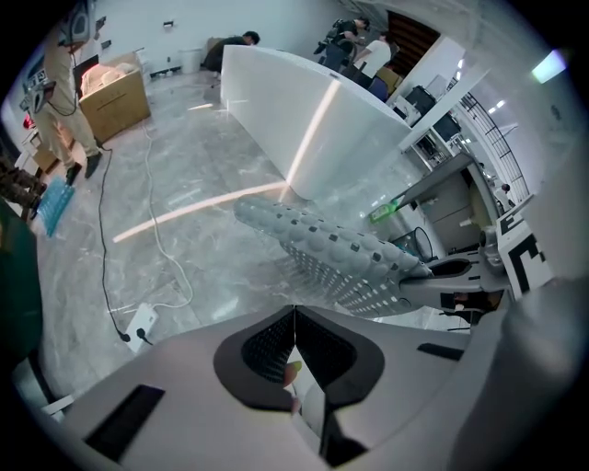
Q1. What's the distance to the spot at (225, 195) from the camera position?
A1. I'd estimate 664mm.

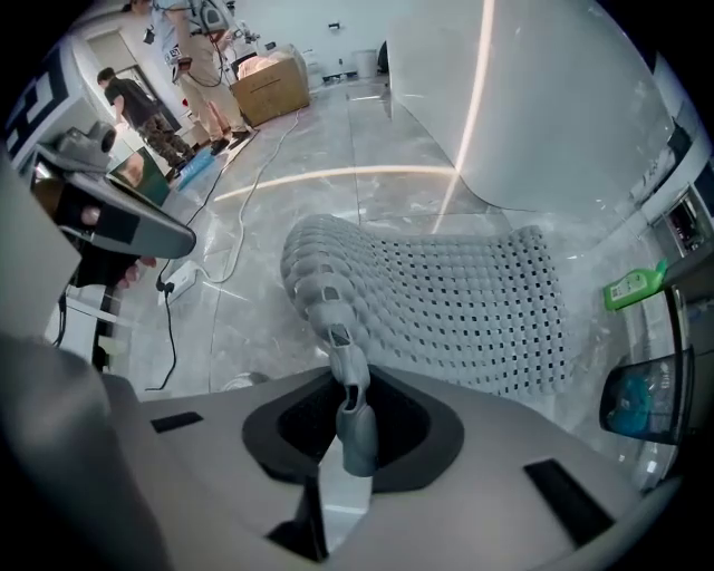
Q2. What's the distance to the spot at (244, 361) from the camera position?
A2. I'd estimate 318mm.

